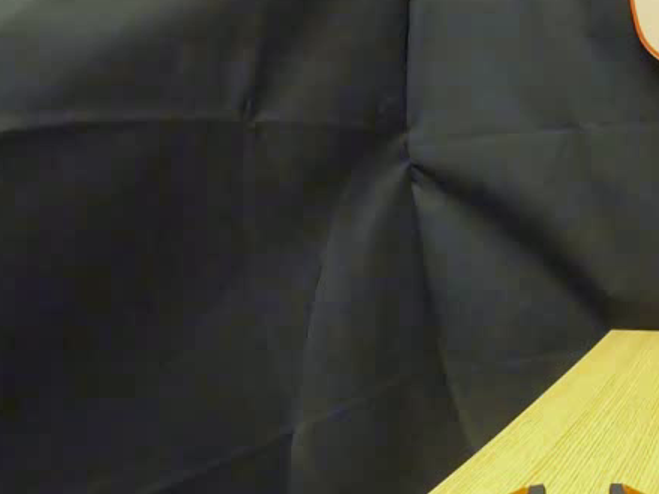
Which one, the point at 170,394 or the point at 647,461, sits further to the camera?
the point at 170,394

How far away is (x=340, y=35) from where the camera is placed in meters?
0.580

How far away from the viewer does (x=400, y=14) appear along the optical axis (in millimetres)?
656

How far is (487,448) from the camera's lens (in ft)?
1.127

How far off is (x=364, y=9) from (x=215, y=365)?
52.7 cm

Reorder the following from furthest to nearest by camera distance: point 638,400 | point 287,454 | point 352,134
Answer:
1. point 352,134
2. point 287,454
3. point 638,400

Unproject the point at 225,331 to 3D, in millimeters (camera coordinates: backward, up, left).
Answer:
(-469, -87, 108)

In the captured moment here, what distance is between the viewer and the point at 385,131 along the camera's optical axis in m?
0.640

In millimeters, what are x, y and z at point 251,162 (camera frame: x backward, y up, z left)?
(-500, 97, 88)

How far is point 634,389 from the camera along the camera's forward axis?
394 millimetres

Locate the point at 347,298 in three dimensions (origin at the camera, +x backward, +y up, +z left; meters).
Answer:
(-0.581, -0.068, -0.021)

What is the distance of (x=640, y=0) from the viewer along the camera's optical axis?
1.530ft

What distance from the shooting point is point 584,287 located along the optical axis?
0.598 metres

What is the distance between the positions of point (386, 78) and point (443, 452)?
0.635 m

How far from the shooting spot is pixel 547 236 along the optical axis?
24.04 inches

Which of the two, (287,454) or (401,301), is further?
(401,301)

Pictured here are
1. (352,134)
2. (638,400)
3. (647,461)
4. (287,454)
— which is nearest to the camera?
(647,461)

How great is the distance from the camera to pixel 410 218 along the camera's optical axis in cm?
67.2

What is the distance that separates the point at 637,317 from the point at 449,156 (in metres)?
0.378

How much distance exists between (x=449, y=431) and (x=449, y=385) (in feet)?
0.282

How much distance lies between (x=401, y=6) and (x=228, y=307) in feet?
1.756

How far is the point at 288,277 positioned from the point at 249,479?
243 mm

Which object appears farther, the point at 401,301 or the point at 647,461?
the point at 401,301
